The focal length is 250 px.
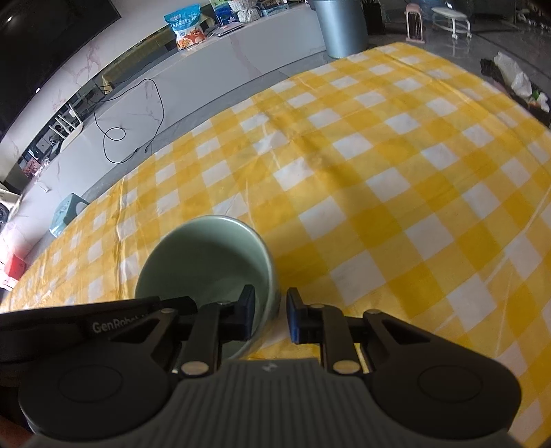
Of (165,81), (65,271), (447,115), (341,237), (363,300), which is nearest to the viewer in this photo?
(363,300)

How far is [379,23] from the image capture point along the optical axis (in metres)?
1.065

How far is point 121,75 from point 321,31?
1.123 m

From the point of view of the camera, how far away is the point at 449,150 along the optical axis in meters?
0.177

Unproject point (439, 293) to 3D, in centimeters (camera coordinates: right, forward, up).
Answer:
(10.4, 13.2, -3.8)

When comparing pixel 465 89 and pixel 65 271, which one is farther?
pixel 65 271

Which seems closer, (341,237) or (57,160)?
(341,237)

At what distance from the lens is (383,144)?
20.3cm

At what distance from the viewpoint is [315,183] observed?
204 mm

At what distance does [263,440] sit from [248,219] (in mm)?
180

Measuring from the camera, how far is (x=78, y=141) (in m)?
1.017

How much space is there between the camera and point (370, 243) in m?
0.164

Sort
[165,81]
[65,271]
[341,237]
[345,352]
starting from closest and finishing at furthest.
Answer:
[345,352] < [341,237] < [65,271] < [165,81]

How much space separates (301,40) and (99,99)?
3.856ft

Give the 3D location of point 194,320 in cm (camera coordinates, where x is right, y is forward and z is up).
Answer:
(-2.6, 8.4, -3.1)

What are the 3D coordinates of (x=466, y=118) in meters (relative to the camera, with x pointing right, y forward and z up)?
(0.200, 0.188, 0.117)

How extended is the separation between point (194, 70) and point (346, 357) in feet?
4.360

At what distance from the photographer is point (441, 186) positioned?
16.5 centimetres

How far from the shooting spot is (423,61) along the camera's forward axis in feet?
0.839

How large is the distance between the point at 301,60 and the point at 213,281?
1.402 metres

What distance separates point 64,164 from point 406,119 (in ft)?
5.081

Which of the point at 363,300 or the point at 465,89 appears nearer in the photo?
the point at 363,300

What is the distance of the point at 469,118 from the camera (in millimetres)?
186
